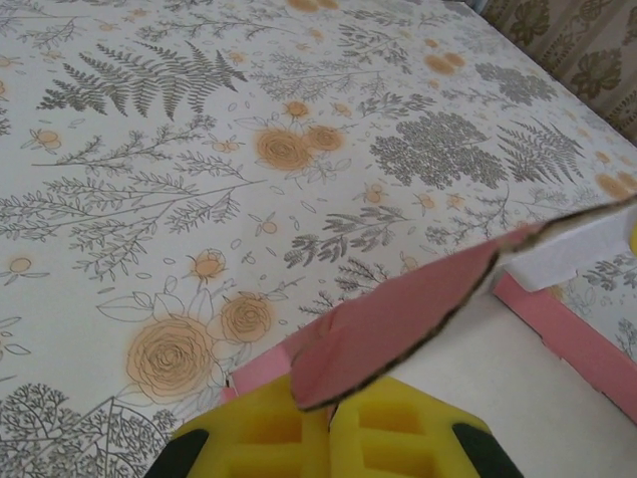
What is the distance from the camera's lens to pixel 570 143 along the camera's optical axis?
17.83 inches

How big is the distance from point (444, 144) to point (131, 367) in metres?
0.319

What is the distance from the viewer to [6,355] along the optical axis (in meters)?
0.170

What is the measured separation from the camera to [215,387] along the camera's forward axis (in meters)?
0.187

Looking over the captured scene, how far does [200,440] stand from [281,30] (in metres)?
0.431

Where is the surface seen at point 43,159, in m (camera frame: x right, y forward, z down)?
(-0.166, 0.235, -0.048)

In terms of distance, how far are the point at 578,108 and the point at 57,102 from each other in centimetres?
59.4

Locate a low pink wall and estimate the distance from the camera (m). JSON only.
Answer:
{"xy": [574, 333], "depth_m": 0.234}

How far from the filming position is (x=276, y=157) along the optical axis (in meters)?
0.294

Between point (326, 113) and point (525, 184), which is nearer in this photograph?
point (326, 113)

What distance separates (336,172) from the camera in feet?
0.996

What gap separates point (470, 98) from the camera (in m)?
0.444

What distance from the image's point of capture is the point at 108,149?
25.3 cm

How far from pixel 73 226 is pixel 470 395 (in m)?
0.237

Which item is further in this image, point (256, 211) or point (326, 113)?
point (326, 113)

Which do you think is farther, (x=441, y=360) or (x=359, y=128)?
(x=359, y=128)

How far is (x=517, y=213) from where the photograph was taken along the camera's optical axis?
1.114 ft

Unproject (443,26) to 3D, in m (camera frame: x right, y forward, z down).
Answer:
(0.180, 0.556, -0.305)
